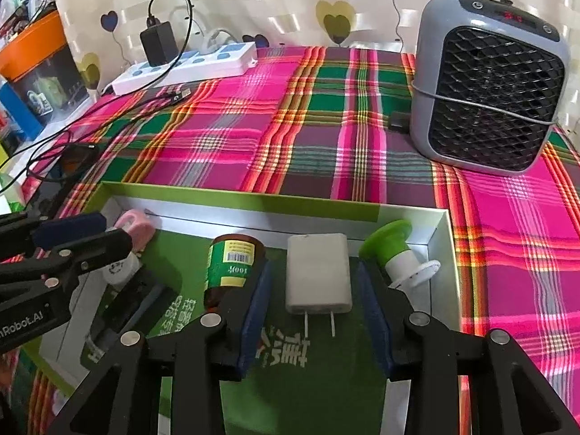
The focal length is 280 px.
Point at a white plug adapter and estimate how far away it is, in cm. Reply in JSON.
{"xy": [318, 274], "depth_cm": 13.2}
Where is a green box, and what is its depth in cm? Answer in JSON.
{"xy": [242, 195], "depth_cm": 15.1}
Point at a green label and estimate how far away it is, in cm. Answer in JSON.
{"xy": [231, 265], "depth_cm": 12.5}
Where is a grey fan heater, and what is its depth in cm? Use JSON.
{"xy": [489, 85], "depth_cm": 13.9}
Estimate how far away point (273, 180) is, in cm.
20.5
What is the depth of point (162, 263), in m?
0.160
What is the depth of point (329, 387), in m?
0.111
